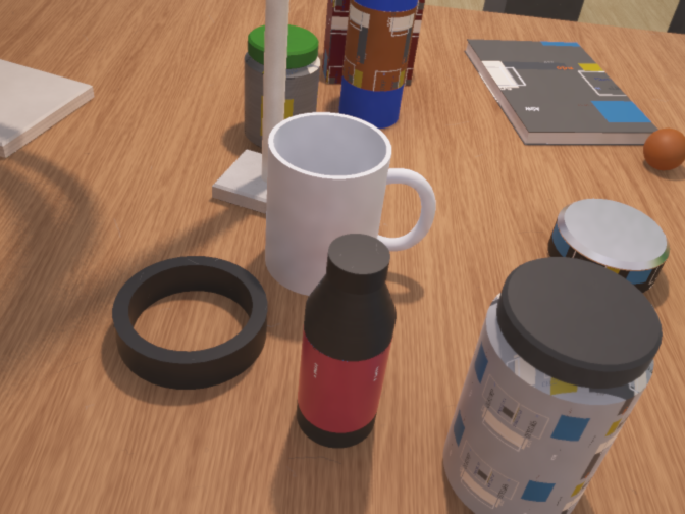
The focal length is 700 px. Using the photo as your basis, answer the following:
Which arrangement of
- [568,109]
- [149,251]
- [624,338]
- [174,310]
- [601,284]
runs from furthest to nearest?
[568,109] > [149,251] > [174,310] > [601,284] > [624,338]

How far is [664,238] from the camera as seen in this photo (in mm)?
523

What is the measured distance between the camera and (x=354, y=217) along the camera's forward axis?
1.478 ft

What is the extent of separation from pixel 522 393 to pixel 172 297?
10.30 inches

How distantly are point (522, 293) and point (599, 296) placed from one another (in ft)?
0.120

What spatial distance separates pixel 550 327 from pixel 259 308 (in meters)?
0.203

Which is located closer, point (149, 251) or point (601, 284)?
point (601, 284)

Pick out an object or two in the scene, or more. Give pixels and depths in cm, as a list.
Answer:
- jar (548, 387): 29.6 cm
- bottle (346, 344): 34.1 cm
- mug (328, 199): 43.6 cm

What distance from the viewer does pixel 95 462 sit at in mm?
378

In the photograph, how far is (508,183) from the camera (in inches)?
24.57

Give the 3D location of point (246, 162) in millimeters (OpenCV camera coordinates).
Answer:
(-80, -78, 582)

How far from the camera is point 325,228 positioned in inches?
17.75

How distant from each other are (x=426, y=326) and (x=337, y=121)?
155 mm

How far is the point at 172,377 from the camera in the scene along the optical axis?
1.353ft

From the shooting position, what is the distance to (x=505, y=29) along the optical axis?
89.7 cm

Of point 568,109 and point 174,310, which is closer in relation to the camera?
point 174,310

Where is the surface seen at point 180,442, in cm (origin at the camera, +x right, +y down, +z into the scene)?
(-9.0, 10.3, 39.2)

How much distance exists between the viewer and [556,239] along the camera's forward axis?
531 millimetres
